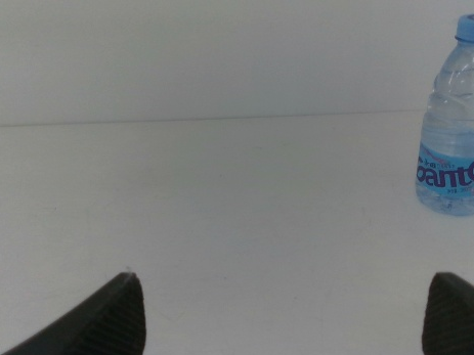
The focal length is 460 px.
Laterally, the bottle seen at (463, 126) lies away from the gripper tips by 0.154m to the right.
Measured along the approach axis, the fingertips are short of the bottle seen at (463, 126) by 0.263m.
